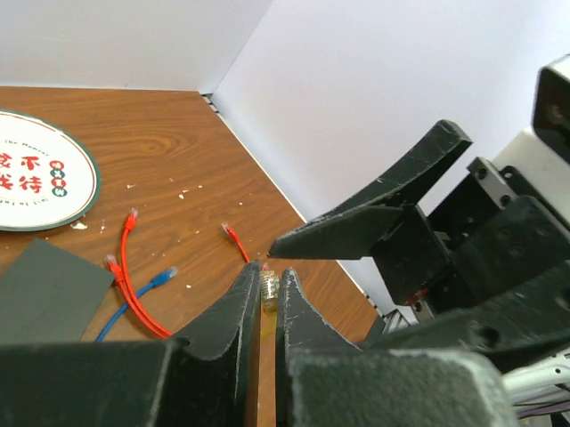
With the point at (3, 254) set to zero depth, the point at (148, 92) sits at 35.1 cm.
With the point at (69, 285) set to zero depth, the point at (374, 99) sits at 34.3 cm.
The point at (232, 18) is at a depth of 74.5 cm.
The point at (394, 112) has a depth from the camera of 72.5 cm.
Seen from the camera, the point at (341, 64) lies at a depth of 75.4 cm.
